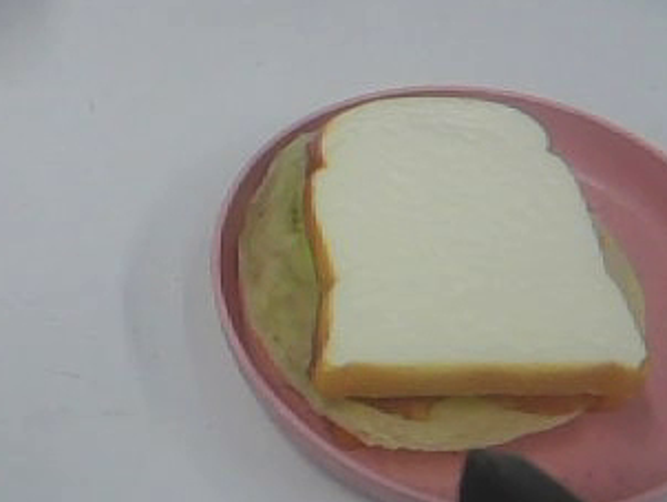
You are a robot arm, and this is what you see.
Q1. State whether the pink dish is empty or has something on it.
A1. The pink dish has food on it.

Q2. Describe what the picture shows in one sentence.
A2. A slice of white bread with a brown crust lies on top of a pale green, roundish layer on a pink plate, set on a white surface, with a dark gripper tip at the bottom edge.

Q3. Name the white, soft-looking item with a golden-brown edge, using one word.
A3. Bread

Q4. In the actual world, the sandwich at (460,259) is how far from point (403,80)? Give it in centimeters. Round it.
A4. 17

